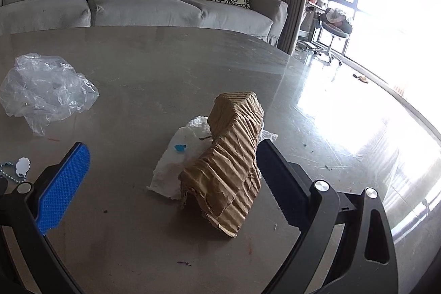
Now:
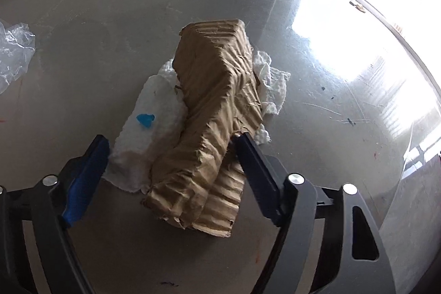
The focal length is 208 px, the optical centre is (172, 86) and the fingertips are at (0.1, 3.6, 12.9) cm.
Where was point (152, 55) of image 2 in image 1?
[177, 116]
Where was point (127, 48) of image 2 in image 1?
[153, 108]
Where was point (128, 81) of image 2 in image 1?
[158, 131]
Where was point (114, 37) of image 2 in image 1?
[141, 99]
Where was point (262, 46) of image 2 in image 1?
[264, 117]
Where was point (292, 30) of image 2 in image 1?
[295, 109]
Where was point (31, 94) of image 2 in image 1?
[83, 126]
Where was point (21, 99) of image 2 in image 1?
[76, 127]
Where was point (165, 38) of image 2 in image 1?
[186, 105]
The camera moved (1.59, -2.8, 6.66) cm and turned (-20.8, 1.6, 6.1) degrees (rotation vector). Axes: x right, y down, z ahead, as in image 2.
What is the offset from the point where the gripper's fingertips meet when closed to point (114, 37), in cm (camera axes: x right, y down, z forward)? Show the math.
Match in image 1: (141, 99)
Lens distortion: too large to triangulate
Estimated depth: about 19.3 cm
Right of the camera: about -5.7 cm
Down from the camera: about -4.8 cm
Offset = (right, down, depth) - fingertips = (-5.7, -4.8, 19.3) - (0.1, 3.6, 12.9) = (-5.8, -8.4, 6.4) cm
Between the fingers? no
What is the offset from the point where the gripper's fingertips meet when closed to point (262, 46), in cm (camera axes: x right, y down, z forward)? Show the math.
Match in image 1: (264, 117)
Lens distortion: too large to triangulate
Estimated depth: about 20.4 cm
Right of the camera: about 9.6 cm
Down from the camera: about -4.4 cm
Offset = (right, down, depth) - fingertips = (9.6, -4.4, 20.4) - (0.1, 3.6, 12.9) = (9.5, -8.0, 7.5) cm
Between the fingers? no
